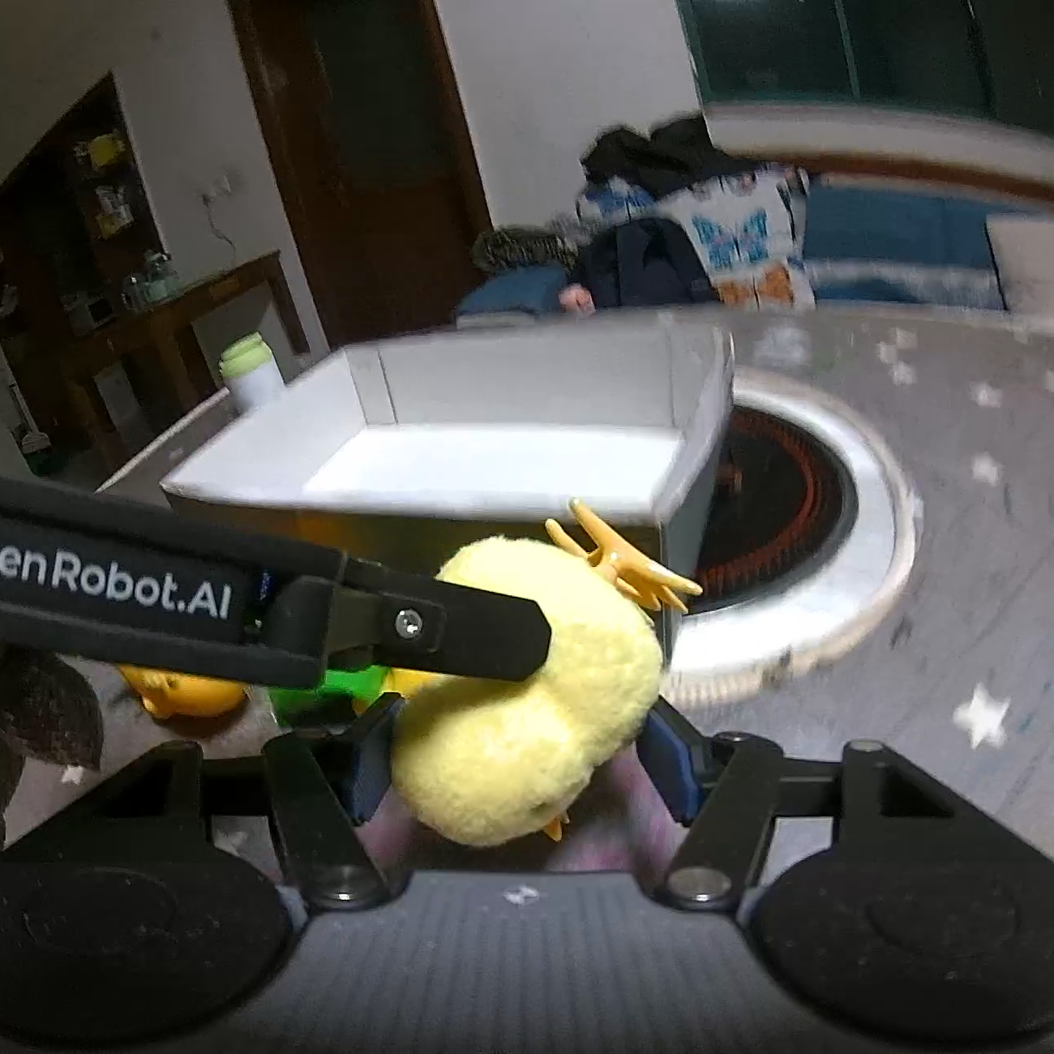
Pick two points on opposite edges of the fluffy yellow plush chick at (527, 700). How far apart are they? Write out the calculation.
Physical size ≈ 7.1 cm
Opposite edges: (484, 847), (572, 553)
Size in the image = √((572 - 484)² + (847 - 553)²) = 307 px
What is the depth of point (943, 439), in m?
0.305
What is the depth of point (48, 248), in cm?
270.0
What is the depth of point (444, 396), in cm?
41.4
